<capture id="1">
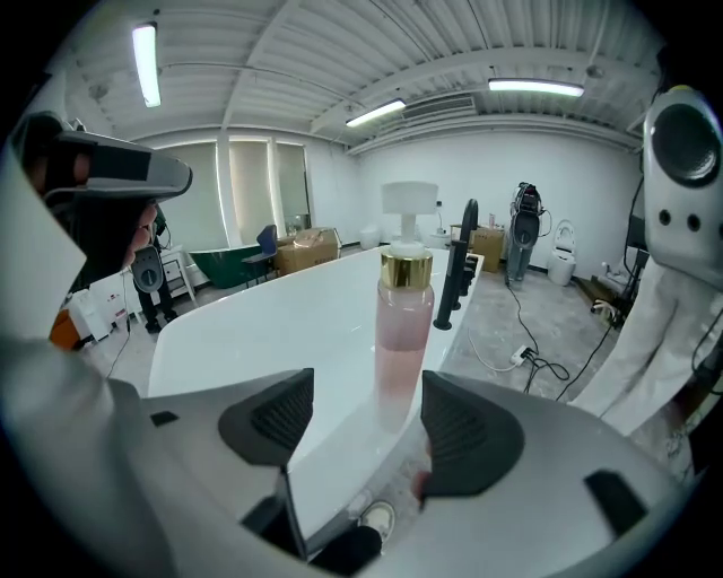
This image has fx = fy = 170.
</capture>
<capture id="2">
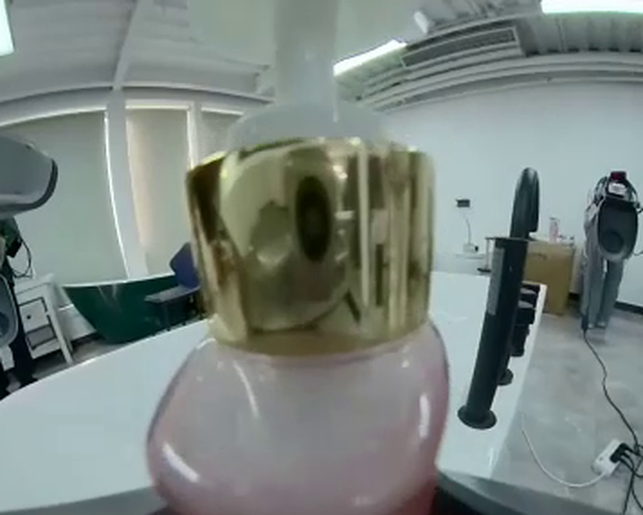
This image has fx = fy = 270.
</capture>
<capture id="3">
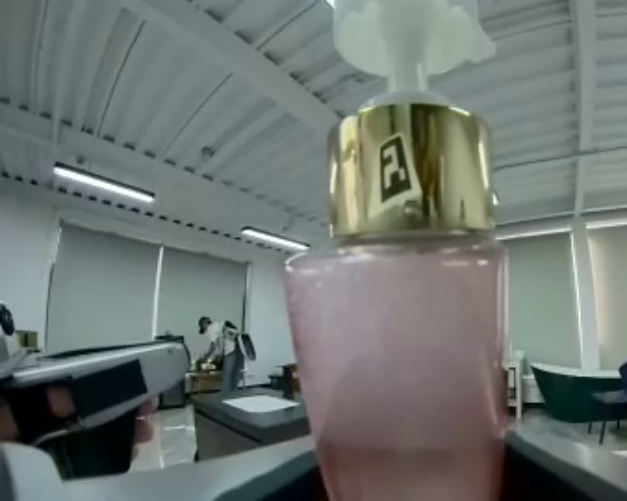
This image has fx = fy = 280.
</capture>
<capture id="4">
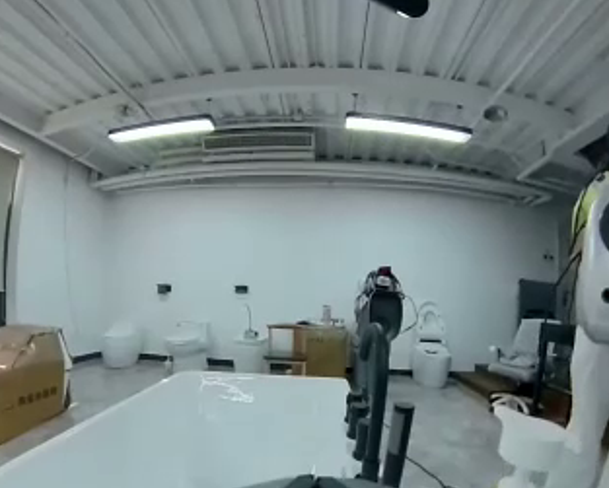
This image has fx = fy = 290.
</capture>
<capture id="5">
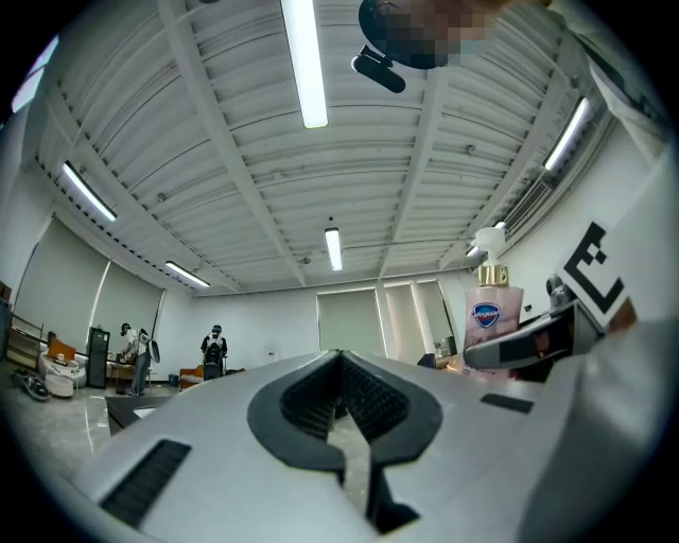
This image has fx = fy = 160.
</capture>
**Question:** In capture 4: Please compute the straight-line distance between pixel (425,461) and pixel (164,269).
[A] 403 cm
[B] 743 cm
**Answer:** A

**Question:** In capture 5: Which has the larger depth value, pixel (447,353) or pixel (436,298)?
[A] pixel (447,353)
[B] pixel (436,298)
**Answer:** B

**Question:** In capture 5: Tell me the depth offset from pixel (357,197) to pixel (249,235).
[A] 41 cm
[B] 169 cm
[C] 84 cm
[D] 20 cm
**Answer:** A

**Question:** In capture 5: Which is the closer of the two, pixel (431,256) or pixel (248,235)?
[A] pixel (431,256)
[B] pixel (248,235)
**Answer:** B

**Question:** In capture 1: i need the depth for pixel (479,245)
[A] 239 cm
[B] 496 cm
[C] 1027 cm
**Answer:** A

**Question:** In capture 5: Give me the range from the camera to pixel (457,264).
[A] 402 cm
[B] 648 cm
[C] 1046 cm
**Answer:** A

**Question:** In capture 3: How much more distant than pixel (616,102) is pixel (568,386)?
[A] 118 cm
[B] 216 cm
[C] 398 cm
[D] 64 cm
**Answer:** D

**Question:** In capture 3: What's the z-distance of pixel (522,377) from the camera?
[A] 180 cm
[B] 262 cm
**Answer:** B

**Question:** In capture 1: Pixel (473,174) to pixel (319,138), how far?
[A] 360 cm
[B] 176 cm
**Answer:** A

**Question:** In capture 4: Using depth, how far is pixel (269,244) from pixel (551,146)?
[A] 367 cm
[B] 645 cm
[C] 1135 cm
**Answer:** A

